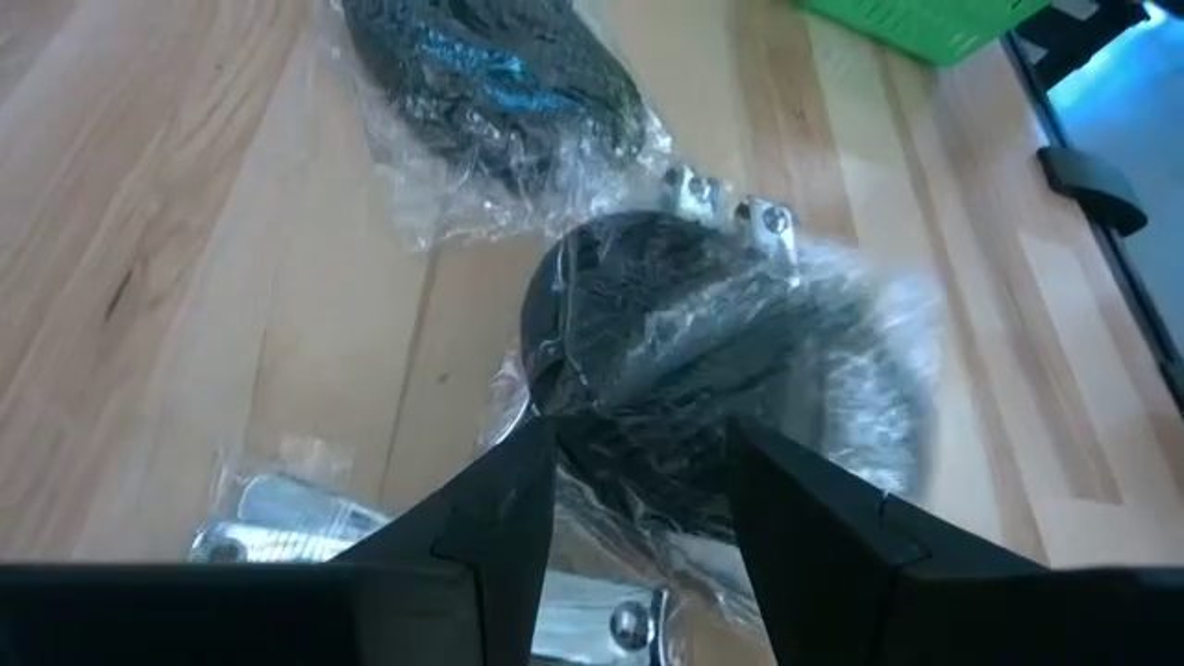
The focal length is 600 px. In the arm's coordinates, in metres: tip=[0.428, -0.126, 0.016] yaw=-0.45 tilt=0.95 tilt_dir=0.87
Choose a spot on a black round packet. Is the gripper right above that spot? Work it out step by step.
Black round packet: at (720, 370)
Going straight down, the gripper lands at: (647, 447)
Offset right in the image ≈ 0.016 m
Offset up in the image ≈ 0.018 m
Image right, in the arm's axes = (cos(yaw), sin(yaw)) = (cos(-0.45), sin(-0.45)) = (0.900, -0.435)
Image up, in the arm's axes = (-sin(yaw), cos(yaw)) = (0.435, 0.900)
Move = offset right · image right + offset up · image up = 0.016 · (0.900, -0.435) + 0.018 · (0.435, 0.900) = (0.022, 0.009) m
Goal = tip + move = (0.428, -0.126) + (0.022, 0.009) = (0.450, -0.117) m
Length of the move = √(0.022² + 0.009²) = 0.024 m
Lined up (within 0.02 m)? 0.024 ≥ 0.02, so no
